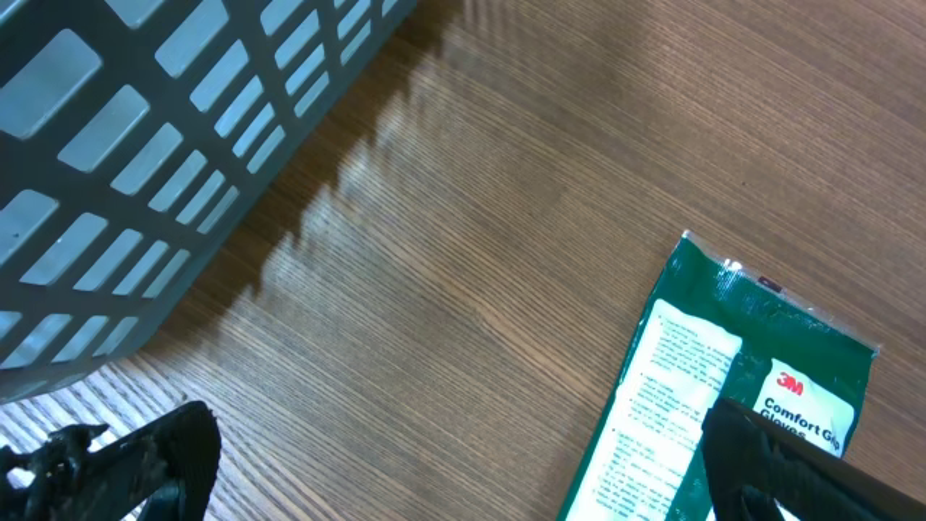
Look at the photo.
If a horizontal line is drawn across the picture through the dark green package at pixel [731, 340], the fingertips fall below it.
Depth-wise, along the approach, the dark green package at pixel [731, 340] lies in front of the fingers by 149 millimetres.
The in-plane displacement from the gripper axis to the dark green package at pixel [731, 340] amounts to 152 millimetres to the right and 85 millimetres down.
